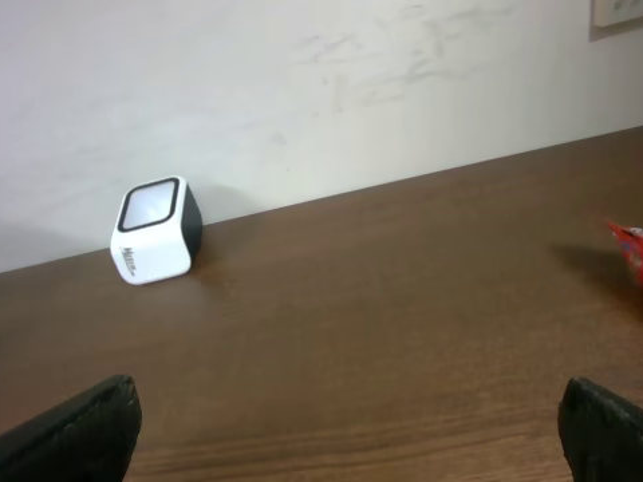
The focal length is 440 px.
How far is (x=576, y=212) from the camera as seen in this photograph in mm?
436

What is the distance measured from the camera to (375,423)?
28.7 centimetres

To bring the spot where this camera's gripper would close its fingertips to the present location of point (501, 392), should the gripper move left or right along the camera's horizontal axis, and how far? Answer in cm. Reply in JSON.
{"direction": "right", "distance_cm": 11.3}

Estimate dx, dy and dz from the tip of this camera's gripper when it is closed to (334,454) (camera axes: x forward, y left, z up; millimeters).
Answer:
(182, -3, -102)

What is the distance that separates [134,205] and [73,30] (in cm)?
22.4

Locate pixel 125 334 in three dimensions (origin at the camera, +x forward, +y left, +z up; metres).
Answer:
(0.463, 0.203, -0.097)

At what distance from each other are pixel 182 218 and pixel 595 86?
1.862 ft

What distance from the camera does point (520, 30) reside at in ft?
1.741

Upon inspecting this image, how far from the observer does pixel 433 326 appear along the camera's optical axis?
35.1cm

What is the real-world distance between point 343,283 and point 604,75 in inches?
17.97

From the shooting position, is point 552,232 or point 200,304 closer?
point 552,232

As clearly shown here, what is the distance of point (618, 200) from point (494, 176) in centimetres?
15.3

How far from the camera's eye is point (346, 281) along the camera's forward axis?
43.8 centimetres

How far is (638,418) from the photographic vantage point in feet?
0.228

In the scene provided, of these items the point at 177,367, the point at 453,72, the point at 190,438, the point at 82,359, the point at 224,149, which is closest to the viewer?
the point at 190,438

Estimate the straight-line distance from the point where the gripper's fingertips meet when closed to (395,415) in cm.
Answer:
21.4

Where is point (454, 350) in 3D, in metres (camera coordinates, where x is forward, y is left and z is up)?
(0.322, -0.101, -0.082)

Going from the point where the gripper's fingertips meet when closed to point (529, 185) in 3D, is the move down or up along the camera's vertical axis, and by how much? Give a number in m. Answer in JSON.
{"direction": "up", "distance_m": 0.102}

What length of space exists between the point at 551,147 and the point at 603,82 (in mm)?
104

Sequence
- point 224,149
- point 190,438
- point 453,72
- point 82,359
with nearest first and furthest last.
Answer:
point 190,438 < point 82,359 < point 453,72 < point 224,149

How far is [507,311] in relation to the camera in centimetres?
34.1

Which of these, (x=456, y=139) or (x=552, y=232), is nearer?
(x=552, y=232)

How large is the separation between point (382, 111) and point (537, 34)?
0.713ft

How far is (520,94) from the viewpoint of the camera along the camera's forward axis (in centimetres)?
56.7

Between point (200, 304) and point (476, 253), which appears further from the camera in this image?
point (200, 304)

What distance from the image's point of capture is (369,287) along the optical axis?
0.420 meters

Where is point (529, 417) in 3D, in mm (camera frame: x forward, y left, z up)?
(259, -128, -109)
